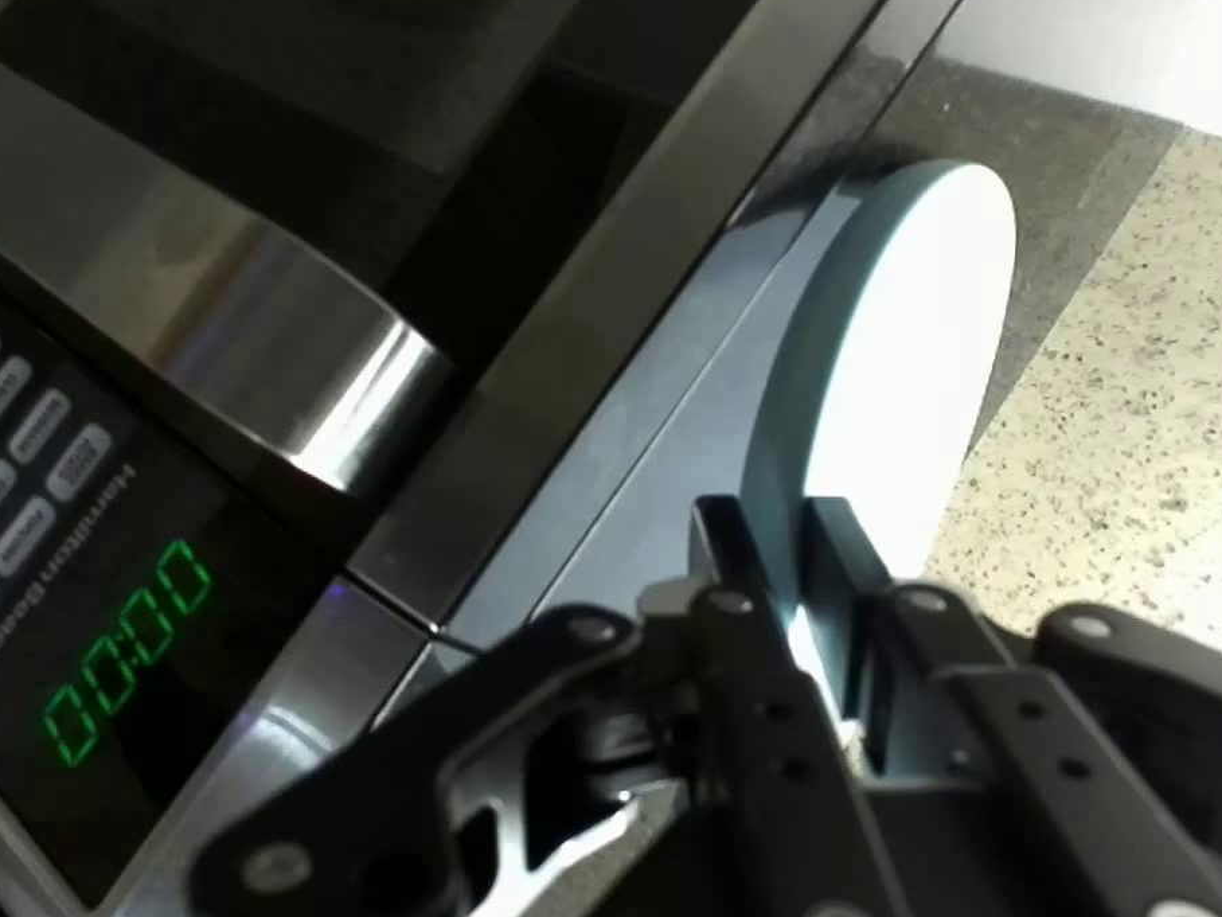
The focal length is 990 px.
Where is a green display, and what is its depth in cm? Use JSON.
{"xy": [167, 599], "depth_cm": 18.7}
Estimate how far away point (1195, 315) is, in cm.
49.8
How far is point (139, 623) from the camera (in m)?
0.187
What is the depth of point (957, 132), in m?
0.244
